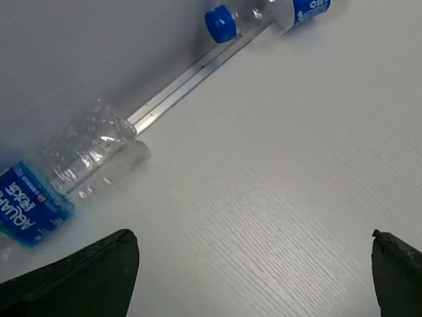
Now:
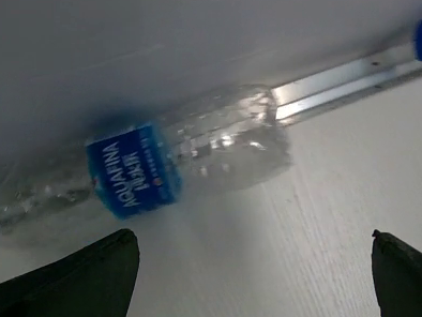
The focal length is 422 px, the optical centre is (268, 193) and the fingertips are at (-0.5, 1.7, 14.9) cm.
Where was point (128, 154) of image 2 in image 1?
[9, 186]
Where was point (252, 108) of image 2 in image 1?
[103, 122]
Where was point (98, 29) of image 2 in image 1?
out of view
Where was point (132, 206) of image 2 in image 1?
[29, 227]
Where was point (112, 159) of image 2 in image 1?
out of view
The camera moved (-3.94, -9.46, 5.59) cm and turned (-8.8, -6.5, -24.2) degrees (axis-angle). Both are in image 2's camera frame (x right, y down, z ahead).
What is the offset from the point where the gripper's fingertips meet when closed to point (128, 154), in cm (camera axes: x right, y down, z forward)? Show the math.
Same point in image 1: (9, 186)
Lens distortion: small
With the camera's turn undone = (9, 186) rotated by (8.8, 6.5, 24.2) degrees = (100, 31)
Shift in y = 31 - 154 = -123 px
Pixels from centre = 31 - 193 = -162 px
Depth = (focal length × move down - pixels from centre × move ahead) / shift = (422 × (-9.46) - (-162) × 5.59) / (-123) = (-3992.12 - (-905.58)) / (-123) = -3086.54 / (-123) = 25.1 cm
Right of the camera = (x - centre x) × depth / focal length = (128 - 268) × 25.1 / 422 = -8.3 cm
Down from the camera = (y - centre y) × depth / focal length = (154 - 193) × 25.1 / 422 = -2.3 cm
From the fingertips = (right, down, depth) - fingertips = (-8.3, -2.3, 25.1) - (-0.5, 1.7, 14.9) = (-7.8, -4.0, 10.2) cm
Would closing now pinch that exact spot? no
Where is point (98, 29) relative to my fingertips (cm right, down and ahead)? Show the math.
Same point in image 1: out of view, so can't triangulate
Estimated depth ≈ 14.9 cm
Right of the camera = (x - centre x) × depth / focal length = (98 - 268) × 14.9 / 422 = -6.0 cm
Down from the camera = (y - centre y) × depth / focal length = (29 - 193) × 14.9 / 422 = -5.8 cm
From the fingertips = (right, down, depth) - fingertips = (-6.0, -5.8, 14.9) - (-0.5, 1.7, 14.9) = (-5.5, -7.5, 0.0) cm
Would closing now pinch that exact spot? no
